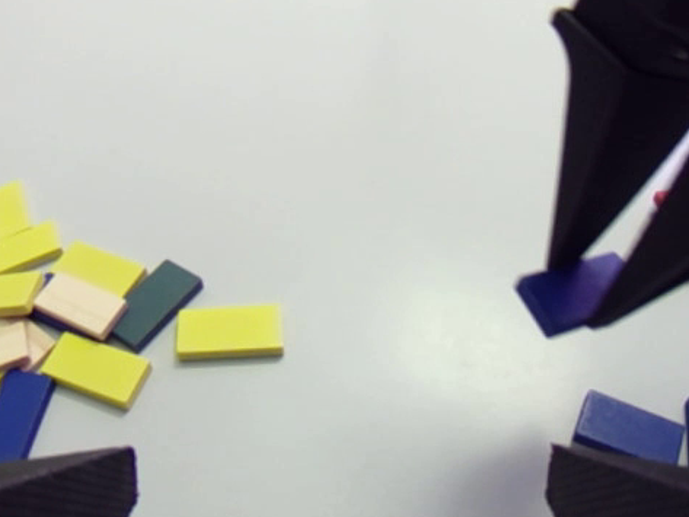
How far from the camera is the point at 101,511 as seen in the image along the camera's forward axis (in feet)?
0.301

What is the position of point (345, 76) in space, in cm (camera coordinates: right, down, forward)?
(0.1, -10.9, 38.6)

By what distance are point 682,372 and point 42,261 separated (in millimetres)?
286

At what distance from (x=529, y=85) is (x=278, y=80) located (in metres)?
0.151

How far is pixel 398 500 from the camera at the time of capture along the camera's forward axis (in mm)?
214

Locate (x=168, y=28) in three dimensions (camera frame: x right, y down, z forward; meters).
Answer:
(-0.122, -0.162, 0.434)

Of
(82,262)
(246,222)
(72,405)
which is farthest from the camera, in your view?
(246,222)

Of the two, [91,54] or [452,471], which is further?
[91,54]

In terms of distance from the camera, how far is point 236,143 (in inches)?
13.51

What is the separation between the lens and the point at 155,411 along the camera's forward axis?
0.237m

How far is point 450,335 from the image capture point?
26.1 centimetres

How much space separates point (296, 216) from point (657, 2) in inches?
9.17

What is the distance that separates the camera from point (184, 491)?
0.708ft

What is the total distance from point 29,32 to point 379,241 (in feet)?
1.116

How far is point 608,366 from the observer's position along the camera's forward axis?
25.0 cm

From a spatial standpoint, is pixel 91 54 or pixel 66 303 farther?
pixel 91 54

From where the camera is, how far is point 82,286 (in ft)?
0.865

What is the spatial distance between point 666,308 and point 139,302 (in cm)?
22.8

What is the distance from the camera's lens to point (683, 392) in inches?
9.47

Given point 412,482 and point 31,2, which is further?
point 31,2

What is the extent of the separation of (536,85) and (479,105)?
4.7 cm

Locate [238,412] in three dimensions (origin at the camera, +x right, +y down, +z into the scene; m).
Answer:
(-0.039, 0.057, 0.237)

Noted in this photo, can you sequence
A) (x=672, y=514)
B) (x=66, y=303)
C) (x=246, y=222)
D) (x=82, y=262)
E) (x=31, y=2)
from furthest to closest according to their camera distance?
1. (x=31, y=2)
2. (x=246, y=222)
3. (x=82, y=262)
4. (x=66, y=303)
5. (x=672, y=514)
